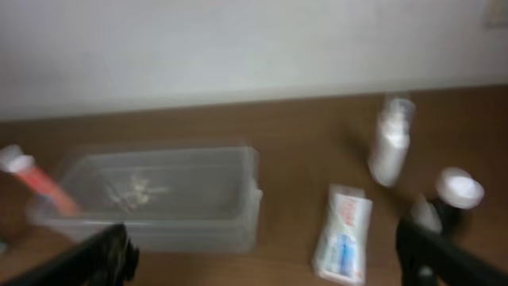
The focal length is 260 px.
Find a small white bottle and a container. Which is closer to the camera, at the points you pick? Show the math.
Small white bottle: pixel (386, 158), depth: about 37.9 cm
Container: pixel (180, 193), depth: about 47.2 cm
Comparison: 37.9 < 47.2
Answer: small white bottle
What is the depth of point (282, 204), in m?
0.42
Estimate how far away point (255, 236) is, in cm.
38.8
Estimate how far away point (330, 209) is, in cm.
40.0
